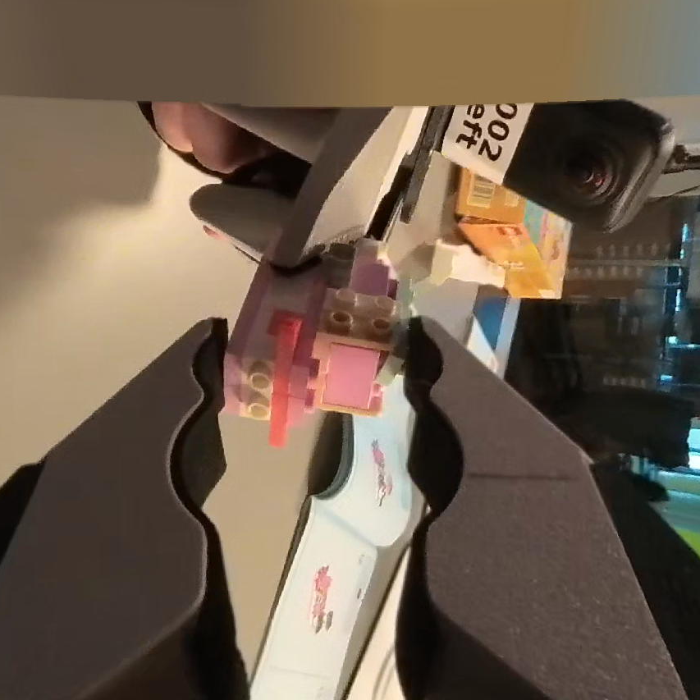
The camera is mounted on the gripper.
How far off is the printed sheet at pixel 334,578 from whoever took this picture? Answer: Looking through the camera, the printed sheet at pixel 334,578 is about 452 millimetres away.
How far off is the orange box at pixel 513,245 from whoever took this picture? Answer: Looking through the camera, the orange box at pixel 513,245 is about 656 millimetres away.
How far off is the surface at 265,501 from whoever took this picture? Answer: Looking through the camera, the surface at 265,501 is about 369 millimetres away.
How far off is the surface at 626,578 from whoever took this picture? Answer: Looking through the camera, the surface at 626,578 is about 77 millimetres away.
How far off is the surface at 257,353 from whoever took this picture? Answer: Looking through the camera, the surface at 257,353 is about 126 millimetres away.
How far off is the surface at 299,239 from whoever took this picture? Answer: Looking through the camera, the surface at 299,239 is about 144 millimetres away.
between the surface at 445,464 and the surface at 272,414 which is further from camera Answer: Between the surface at 445,464 and the surface at 272,414, the object deeper in the scene is the surface at 272,414.
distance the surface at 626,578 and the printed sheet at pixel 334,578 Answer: In the real scene, the surface at 626,578 and the printed sheet at pixel 334,578 are separated by 401 millimetres, point to point.
